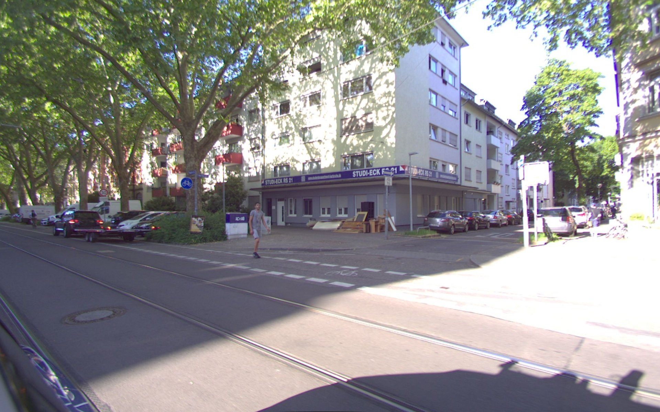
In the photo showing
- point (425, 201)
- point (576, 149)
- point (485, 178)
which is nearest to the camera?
point (425, 201)

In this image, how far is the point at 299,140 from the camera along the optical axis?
2964 cm

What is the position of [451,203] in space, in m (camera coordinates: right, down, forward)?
(11.31, -0.14, 30.60)

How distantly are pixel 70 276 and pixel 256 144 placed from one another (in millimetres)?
27004

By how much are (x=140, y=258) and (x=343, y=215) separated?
20.6 meters

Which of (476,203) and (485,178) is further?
(485,178)

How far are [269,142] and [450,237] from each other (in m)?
19.2

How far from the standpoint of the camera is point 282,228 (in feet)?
90.9

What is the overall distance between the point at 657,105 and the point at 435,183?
12.0 metres

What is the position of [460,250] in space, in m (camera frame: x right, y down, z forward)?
(4.92, 1.62, 12.43)

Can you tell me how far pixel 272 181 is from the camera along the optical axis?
29461 millimetres

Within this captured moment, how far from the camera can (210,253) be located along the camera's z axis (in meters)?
12.4

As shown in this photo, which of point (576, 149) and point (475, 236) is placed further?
point (576, 149)

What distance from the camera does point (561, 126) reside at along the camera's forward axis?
31281mm

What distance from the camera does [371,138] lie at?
24.7 m

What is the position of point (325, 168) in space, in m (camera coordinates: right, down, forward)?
(0.01, -2.84, 27.64)

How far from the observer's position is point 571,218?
1775 centimetres

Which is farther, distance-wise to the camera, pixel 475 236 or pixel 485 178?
pixel 485 178

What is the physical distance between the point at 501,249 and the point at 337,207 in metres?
15.1

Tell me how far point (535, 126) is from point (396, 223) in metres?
22.9

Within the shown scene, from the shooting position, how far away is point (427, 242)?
1563 cm

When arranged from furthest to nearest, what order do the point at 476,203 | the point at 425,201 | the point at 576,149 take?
the point at 476,203 → the point at 576,149 → the point at 425,201

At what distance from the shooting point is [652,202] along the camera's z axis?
16.5 meters
